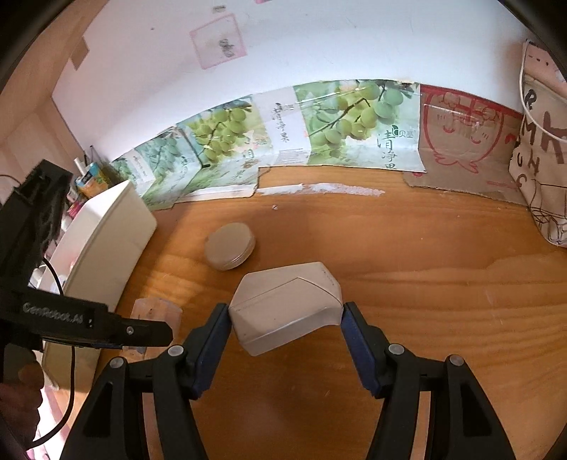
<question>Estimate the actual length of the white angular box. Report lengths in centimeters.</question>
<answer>5.8</answer>
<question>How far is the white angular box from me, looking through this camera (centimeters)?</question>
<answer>10.6</answer>
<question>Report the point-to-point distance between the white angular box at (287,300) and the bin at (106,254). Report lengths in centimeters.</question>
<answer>25.1</answer>
